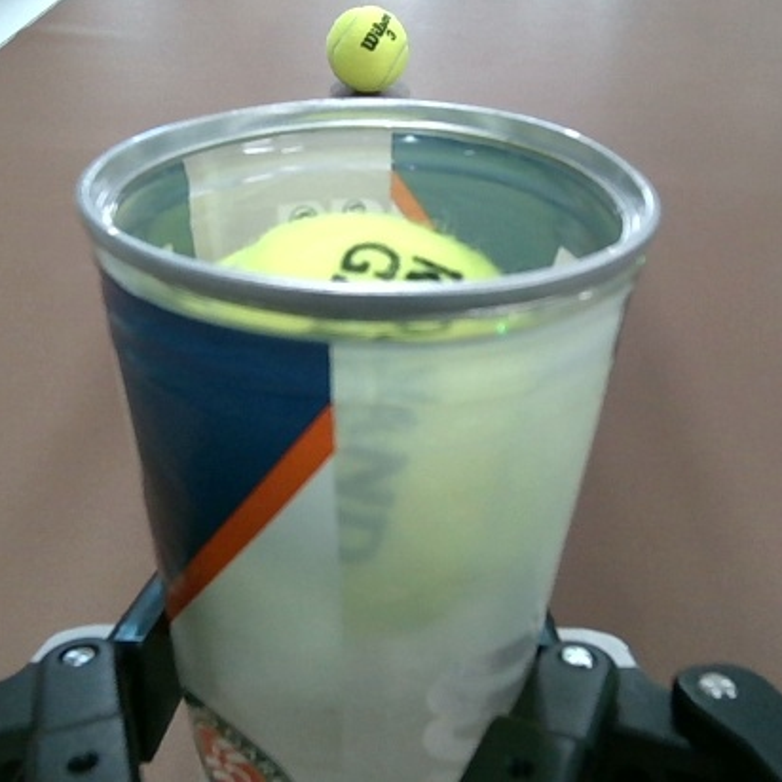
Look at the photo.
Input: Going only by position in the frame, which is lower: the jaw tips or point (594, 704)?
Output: In the frame, point (594, 704) appears lower than the jaw tips.
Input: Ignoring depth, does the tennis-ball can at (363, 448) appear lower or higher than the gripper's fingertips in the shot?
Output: The tennis-ball can at (363, 448) is higher in the shot.
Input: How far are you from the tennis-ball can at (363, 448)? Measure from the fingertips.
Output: It's 9.4 centimetres.
